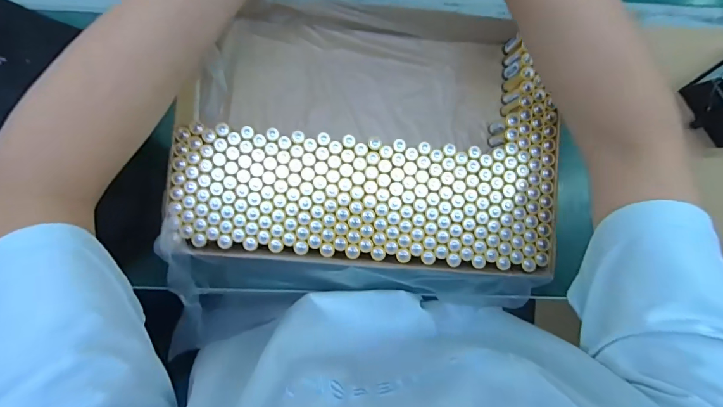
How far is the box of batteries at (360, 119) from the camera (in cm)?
39.6
